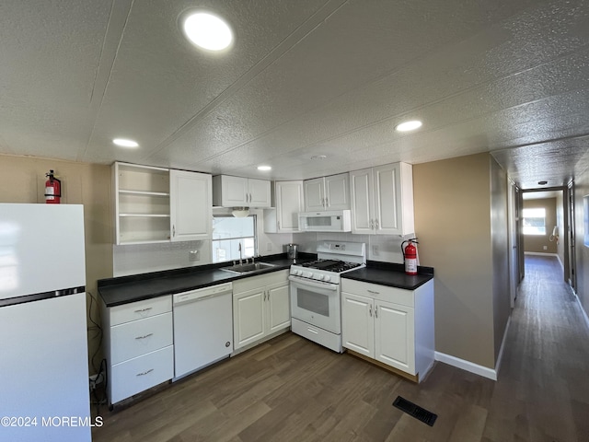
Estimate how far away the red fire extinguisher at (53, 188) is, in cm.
223.2
